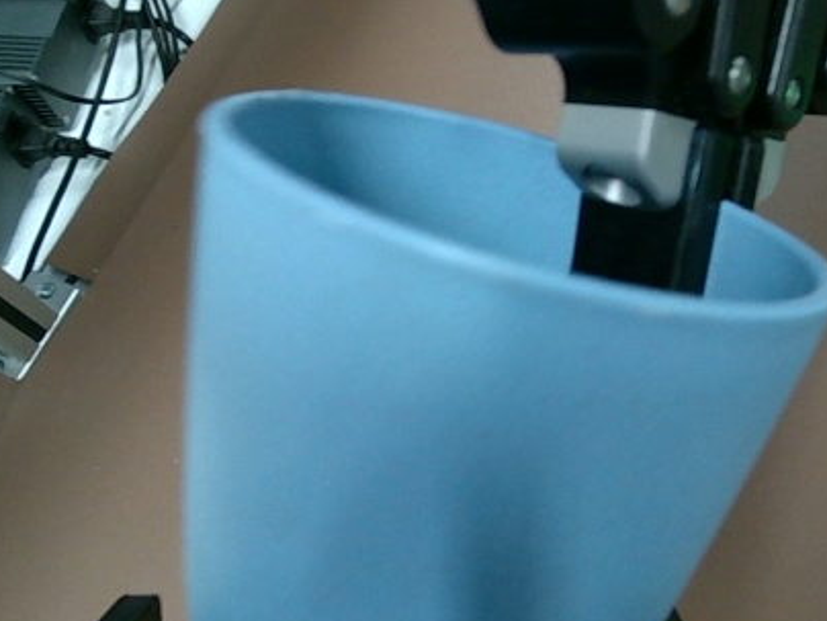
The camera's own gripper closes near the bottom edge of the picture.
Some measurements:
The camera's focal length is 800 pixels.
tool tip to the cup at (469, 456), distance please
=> 7.9 centimeters
